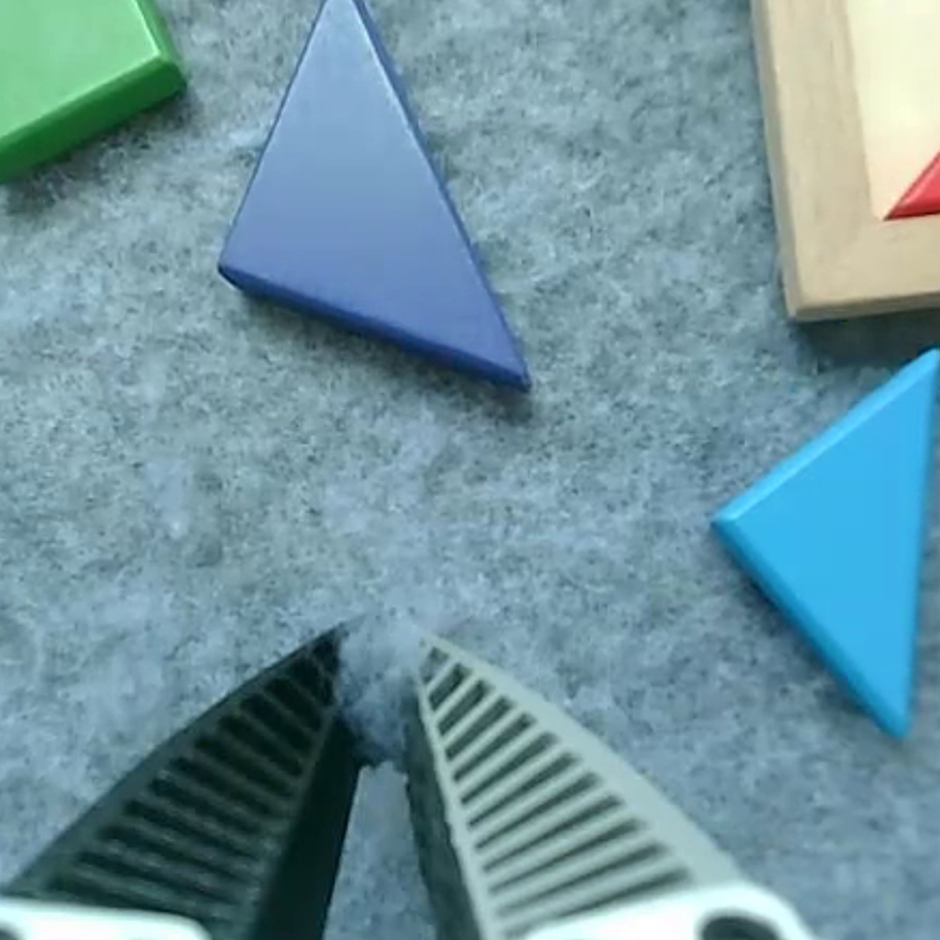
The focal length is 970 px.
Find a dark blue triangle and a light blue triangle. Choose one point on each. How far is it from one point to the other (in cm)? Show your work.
Dark blue triangle: pixel (365, 207), depth ≈ 13.1 cm
Light blue triangle: pixel (848, 531), depth ≈ 11.7 cm
Gap across the image ≈ 7.3 cm
Depth gap = 13.1 - 11.7 = 1.4 cm
Total distance = √(gap across the image² + depth gap²) = √(7.3² + 1.4²) = 7.4 cm
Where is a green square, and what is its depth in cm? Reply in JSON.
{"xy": [39, 65], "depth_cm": 14.2}
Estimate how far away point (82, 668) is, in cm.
14.1
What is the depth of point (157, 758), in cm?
10.1
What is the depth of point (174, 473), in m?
0.142
